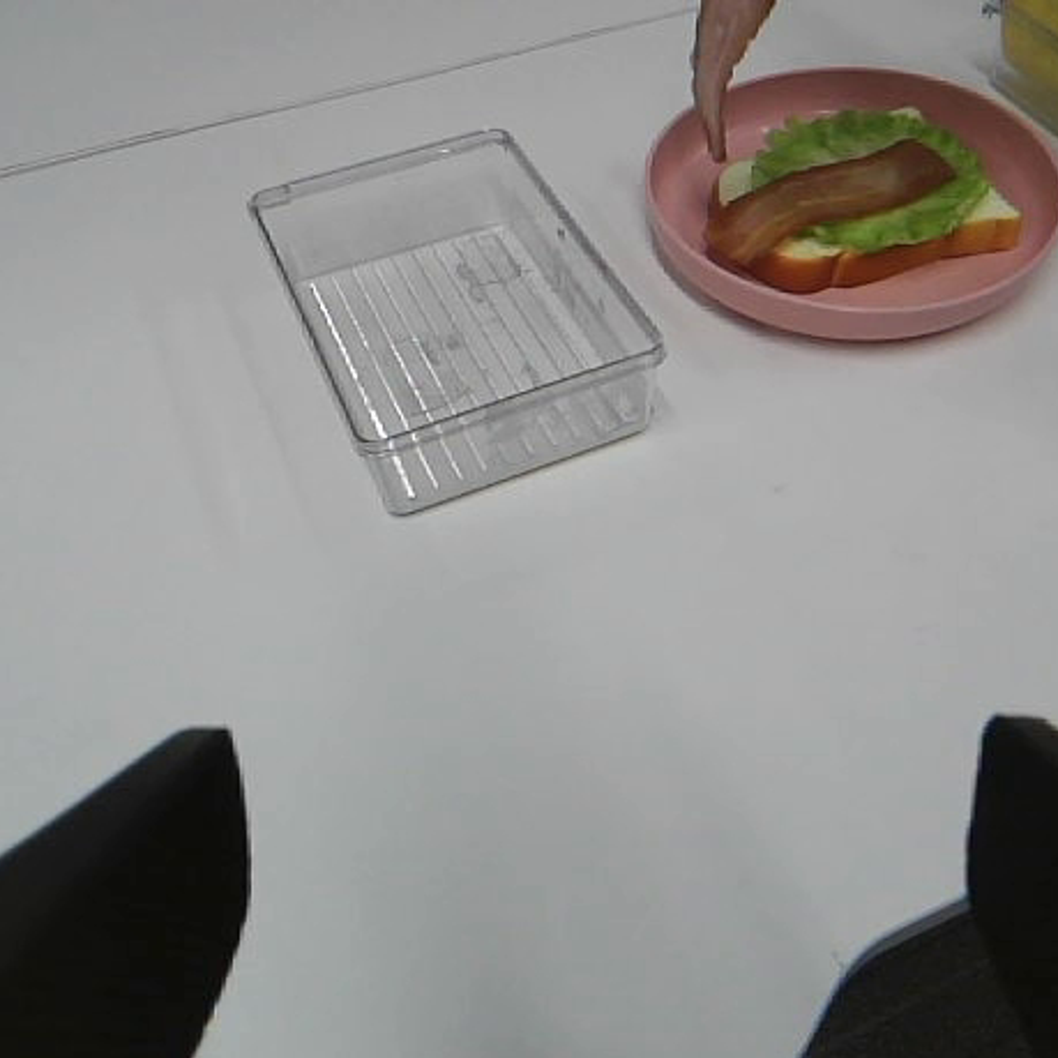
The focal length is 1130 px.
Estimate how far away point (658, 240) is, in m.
0.60
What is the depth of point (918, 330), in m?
0.53
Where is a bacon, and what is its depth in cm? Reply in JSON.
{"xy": [863, 185], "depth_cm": 55.4}
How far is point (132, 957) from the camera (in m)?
0.09
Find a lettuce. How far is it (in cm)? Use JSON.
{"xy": [805, 144], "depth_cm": 60.0}
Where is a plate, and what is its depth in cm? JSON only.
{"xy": [934, 298], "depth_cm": 54.7}
